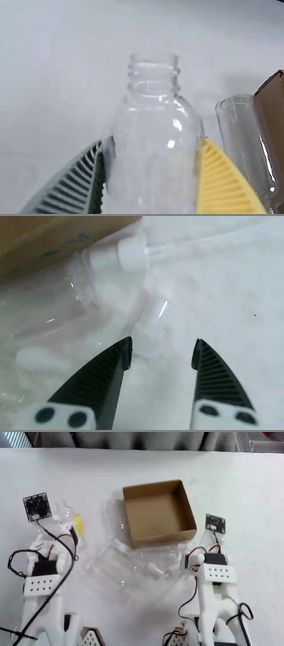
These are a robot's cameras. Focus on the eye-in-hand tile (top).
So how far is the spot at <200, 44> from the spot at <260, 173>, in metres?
It's about 0.157 metres.
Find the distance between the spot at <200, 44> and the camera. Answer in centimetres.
I'd estimate 30.6 centimetres.
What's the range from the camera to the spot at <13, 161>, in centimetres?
21.3 centimetres.
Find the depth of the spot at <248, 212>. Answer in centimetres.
Around 8.6 centimetres.
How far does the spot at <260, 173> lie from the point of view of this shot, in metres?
I'd say 0.233 metres.
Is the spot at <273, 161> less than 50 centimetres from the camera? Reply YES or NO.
YES.
